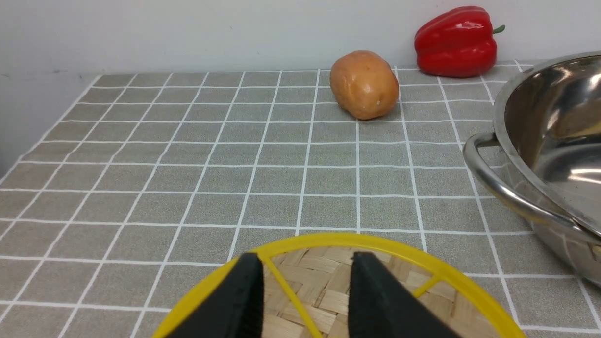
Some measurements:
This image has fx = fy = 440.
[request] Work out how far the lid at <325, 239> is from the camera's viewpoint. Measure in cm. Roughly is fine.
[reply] roughly 30 cm
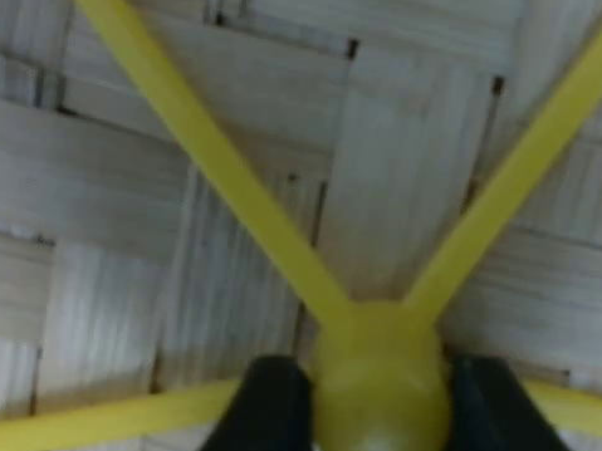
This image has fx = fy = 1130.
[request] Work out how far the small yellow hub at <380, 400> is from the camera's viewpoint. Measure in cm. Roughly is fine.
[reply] roughly 11 cm
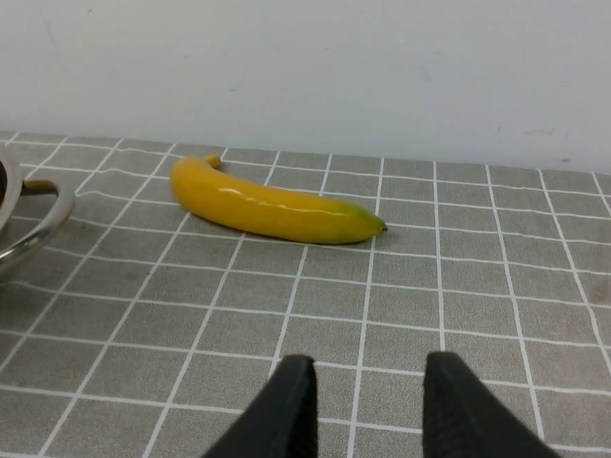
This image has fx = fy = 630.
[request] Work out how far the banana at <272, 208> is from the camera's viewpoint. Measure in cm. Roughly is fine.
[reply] roughly 44 cm
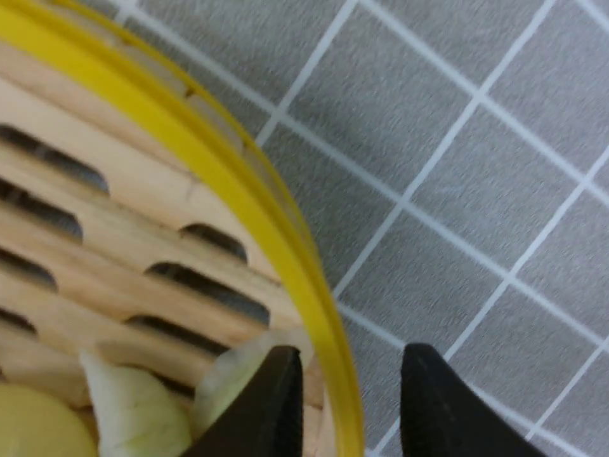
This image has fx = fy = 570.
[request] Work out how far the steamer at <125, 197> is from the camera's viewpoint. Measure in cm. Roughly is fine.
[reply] roughly 15 cm
